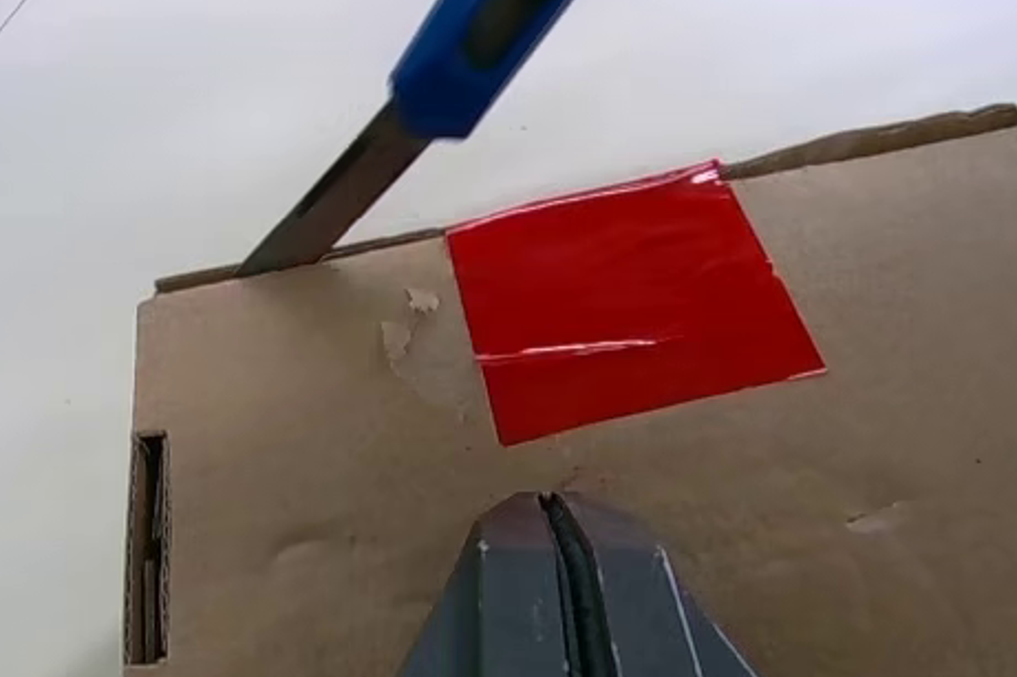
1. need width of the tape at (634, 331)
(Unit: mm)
44mm.
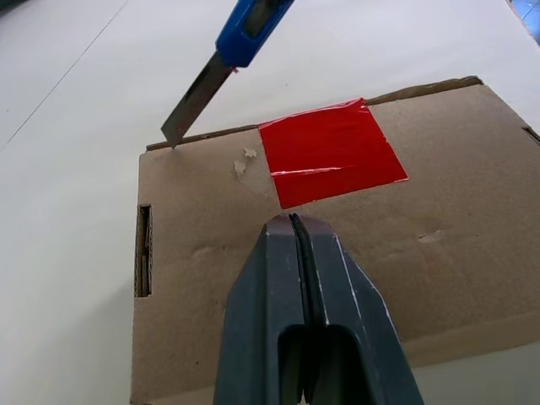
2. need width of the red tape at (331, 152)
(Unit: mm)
45mm.
